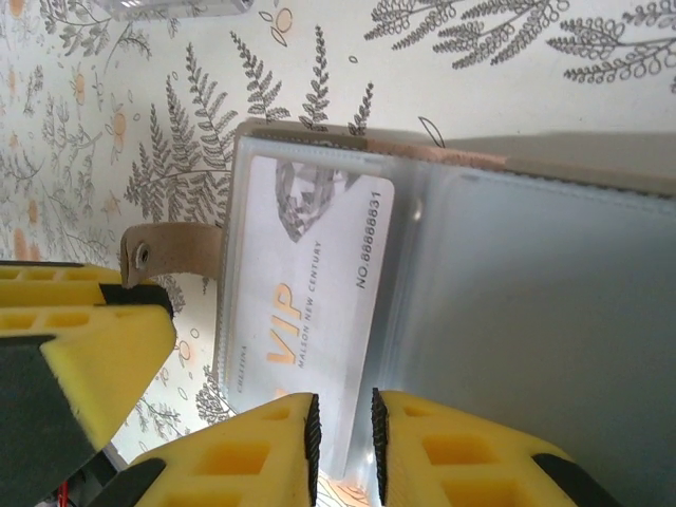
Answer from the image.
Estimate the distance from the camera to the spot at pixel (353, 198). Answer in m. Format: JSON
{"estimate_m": 0.106}
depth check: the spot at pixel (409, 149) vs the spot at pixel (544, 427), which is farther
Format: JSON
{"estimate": "spot at pixel (409, 149)"}
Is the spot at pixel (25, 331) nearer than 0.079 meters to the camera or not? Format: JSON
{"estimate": false}
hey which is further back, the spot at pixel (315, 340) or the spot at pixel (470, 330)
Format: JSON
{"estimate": "spot at pixel (315, 340)"}
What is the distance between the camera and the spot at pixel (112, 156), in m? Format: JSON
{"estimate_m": 0.221}
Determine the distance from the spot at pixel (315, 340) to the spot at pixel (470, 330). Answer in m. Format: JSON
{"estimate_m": 0.045}
